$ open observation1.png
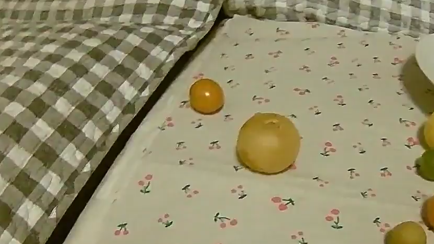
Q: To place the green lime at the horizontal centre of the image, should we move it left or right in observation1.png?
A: Left
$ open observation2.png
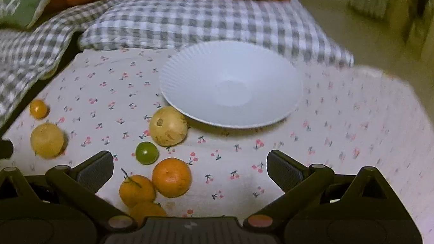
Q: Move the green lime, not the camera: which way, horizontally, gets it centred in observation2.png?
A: Right
